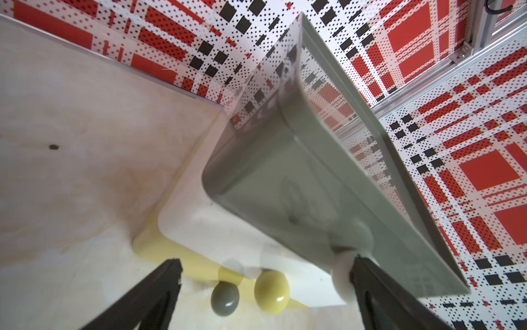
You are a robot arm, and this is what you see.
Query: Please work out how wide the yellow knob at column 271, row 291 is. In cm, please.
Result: 2.9 centimetres or so.
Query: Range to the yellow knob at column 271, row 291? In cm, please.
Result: Roughly 14.2 centimetres.
